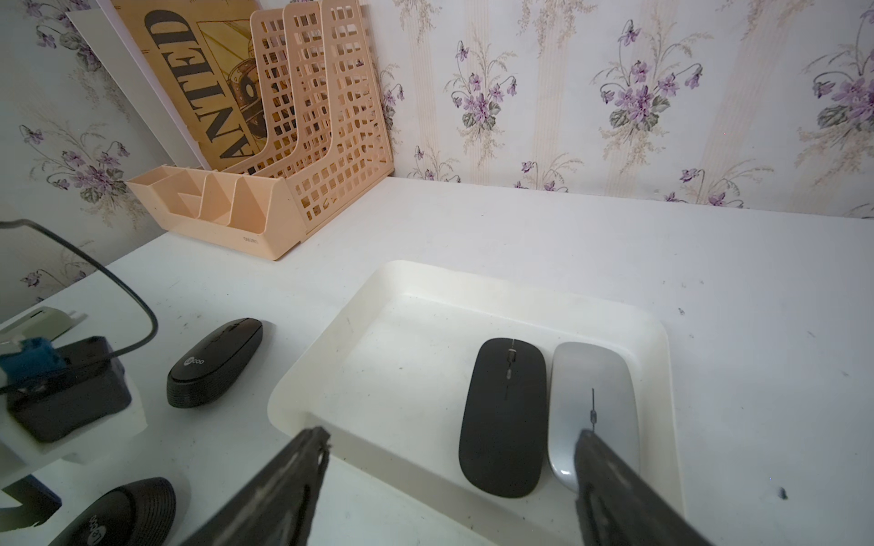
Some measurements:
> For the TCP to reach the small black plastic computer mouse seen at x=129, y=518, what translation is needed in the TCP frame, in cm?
left 20.2 centimetres, down 13.4 centimetres and forward 4.6 centimetres
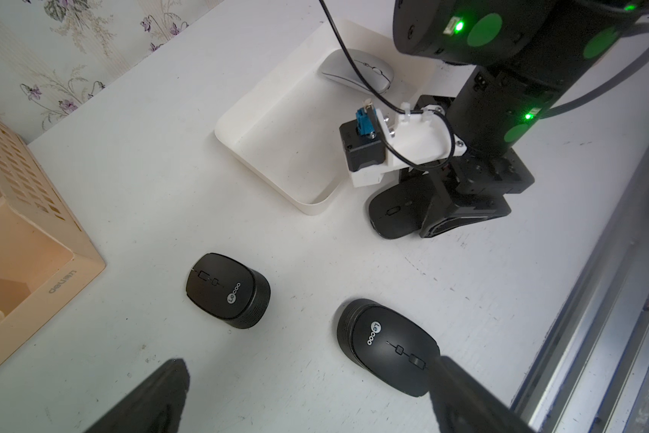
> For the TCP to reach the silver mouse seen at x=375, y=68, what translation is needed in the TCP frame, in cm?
right 9.7 centimetres, up 11.0 centimetres and forward 36.7 centimetres
